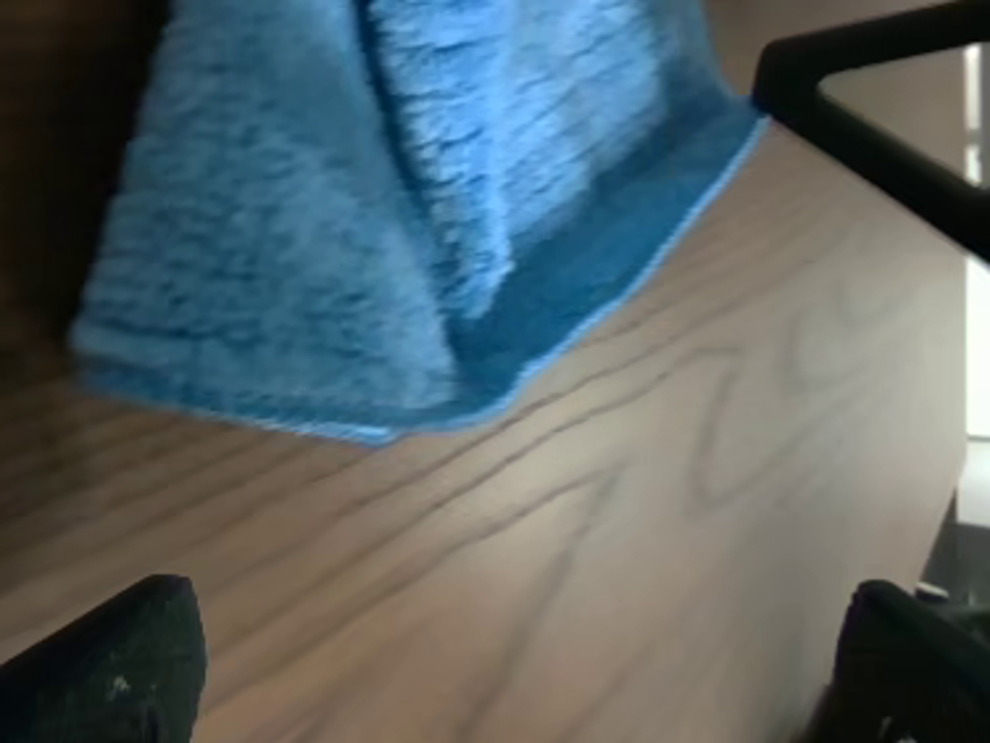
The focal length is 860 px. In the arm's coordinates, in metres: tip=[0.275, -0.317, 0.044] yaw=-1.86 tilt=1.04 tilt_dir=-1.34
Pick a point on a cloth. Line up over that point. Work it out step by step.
Cloth: at (448, 130)
Spot straight below the gripper: (194, 541)
Offset right in the picture ≈ 0.023 m
Offset up in the picture ≈ 0.061 m
Picture right, in the arm's axes = (cos(yaw), sin(yaw)) = (cos(-1.86), sin(-1.86)) = (-0.285, -0.958)
Picture up, in the arm's axes = (-sin(yaw), cos(yaw)) = (0.958, -0.285)
Move = offset right × picture right + offset up × picture up = 0.023 × (-0.285, -0.958) + 0.061 × (0.958, -0.285) = (0.052, -0.039) m
Goal = tip + move = (0.275, -0.317) + (0.052, -0.039) = (0.327, -0.356) m
Distance to move = √(0.052² + (-0.039)²) = 0.065 m
Lined up already (within 0.02 m)? 0.065 ≥ 0.02, so no
